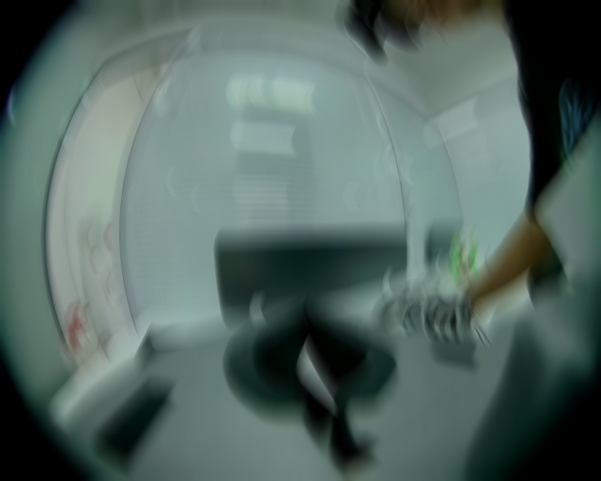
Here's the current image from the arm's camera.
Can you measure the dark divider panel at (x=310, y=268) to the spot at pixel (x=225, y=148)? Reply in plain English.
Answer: Going straight from the dark divider panel at (x=310, y=268) to the spot at pixel (x=225, y=148) covers 49.4 cm.
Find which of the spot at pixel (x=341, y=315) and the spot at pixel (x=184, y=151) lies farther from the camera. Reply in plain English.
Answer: When the spot at pixel (x=341, y=315) and the spot at pixel (x=184, y=151) are compared by camera distance, the farther is the spot at pixel (x=184, y=151).
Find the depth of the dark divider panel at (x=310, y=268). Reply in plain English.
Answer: The dark divider panel at (x=310, y=268) lies at roughly 44.7 cm from the camera.
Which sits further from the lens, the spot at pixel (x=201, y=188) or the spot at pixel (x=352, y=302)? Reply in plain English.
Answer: Of the spot at pixel (x=352, y=302) and the spot at pixel (x=201, y=188), the one with the larger depth is the spot at pixel (x=352, y=302).
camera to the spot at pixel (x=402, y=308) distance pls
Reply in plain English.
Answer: The camera is separated from the spot at pixel (x=402, y=308) by 21.5 cm.
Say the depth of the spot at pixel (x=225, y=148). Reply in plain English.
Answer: Looking through the camera, the spot at pixel (x=225, y=148) is about 39.8 cm away.
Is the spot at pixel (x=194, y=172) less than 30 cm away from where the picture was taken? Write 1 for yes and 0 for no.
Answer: 0
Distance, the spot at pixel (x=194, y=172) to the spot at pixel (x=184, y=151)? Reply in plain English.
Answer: Straight-line distance, the spot at pixel (x=194, y=172) to the spot at pixel (x=184, y=151): 9.9 cm.
